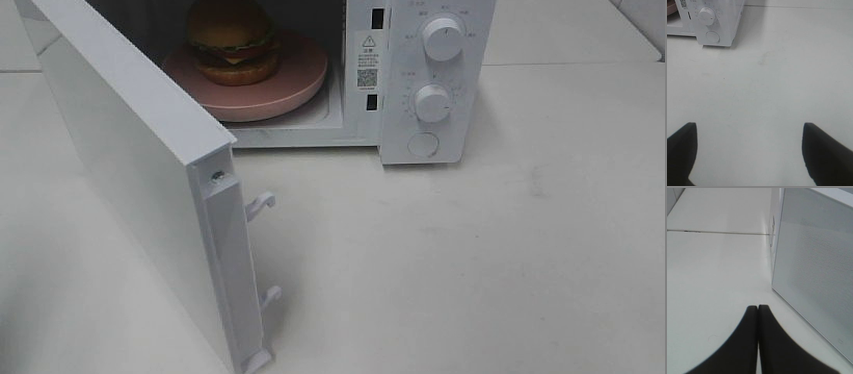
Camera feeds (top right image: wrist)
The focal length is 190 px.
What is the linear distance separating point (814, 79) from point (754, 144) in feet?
0.694

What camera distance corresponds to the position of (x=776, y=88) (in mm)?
445

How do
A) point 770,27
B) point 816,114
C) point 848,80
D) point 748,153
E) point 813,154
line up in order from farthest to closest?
point 770,27
point 848,80
point 816,114
point 748,153
point 813,154

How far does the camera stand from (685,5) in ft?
1.405

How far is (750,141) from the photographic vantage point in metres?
0.367

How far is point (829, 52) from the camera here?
1.726 feet

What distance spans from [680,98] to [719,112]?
0.321ft

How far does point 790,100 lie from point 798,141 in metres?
0.092

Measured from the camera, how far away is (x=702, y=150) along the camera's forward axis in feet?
1.164

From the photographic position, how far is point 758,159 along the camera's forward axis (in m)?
0.346

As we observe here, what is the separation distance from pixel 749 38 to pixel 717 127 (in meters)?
0.291

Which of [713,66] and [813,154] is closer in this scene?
[813,154]

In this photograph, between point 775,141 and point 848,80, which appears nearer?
point 775,141

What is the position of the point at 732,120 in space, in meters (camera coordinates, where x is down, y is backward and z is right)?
(0.055, -0.393, -0.056)

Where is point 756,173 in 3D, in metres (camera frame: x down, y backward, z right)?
(0.134, -0.332, -0.006)

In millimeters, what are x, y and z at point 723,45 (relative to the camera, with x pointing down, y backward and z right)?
(-128, -513, -100)

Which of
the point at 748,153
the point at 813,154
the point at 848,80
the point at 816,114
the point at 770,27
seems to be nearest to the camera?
the point at 813,154

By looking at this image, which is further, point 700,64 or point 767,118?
point 700,64

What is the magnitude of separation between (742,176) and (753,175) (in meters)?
0.019

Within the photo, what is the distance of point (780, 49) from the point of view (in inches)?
20.91

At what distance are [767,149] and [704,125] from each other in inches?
5.24

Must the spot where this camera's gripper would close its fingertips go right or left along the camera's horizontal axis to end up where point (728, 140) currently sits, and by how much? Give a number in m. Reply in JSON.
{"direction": "left", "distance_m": 0.054}

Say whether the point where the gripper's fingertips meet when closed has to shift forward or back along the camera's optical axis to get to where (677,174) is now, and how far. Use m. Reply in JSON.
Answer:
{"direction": "back", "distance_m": 0.034}

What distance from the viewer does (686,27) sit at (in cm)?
47.6

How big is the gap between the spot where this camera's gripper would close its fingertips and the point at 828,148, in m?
0.047

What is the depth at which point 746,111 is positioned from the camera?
40.7 centimetres

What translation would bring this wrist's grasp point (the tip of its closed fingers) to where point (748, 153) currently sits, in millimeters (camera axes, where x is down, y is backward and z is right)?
(82, -231, -16)
